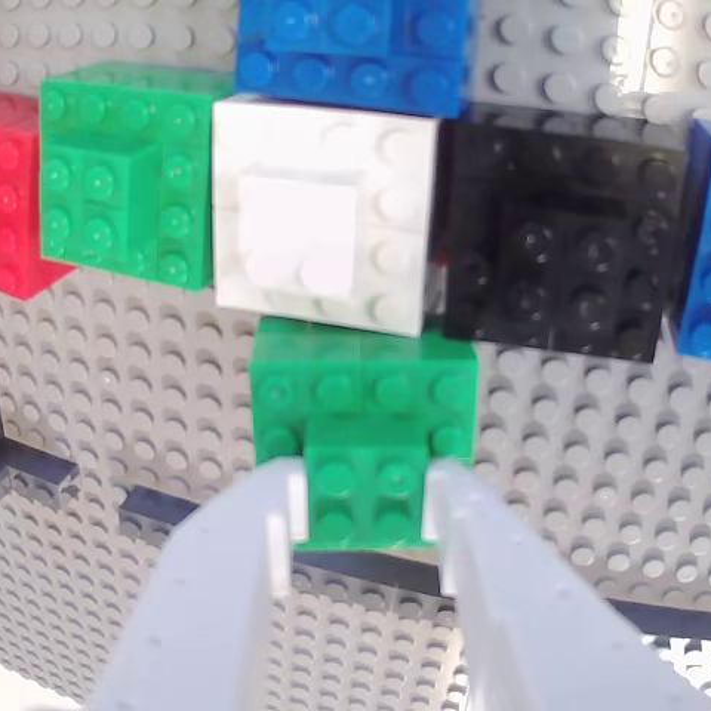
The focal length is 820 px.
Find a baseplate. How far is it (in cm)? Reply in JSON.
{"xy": [126, 385], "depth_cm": 16.9}
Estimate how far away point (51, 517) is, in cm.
19.8
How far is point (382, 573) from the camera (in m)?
0.162
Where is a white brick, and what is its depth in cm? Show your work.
Position in the image: (326, 206)
Edges: (212, 202), (430, 227)
Span in the image = √((430 − 212)² + (227 − 202)²) = 219 px
Real span ≈ 3.2 cm
Distance = focal length × real span / span in the image = 820 × 3.2 / 219 = 12.0 cm
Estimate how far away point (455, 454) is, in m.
0.118
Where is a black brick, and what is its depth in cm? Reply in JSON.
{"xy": [557, 245], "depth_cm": 10.6}
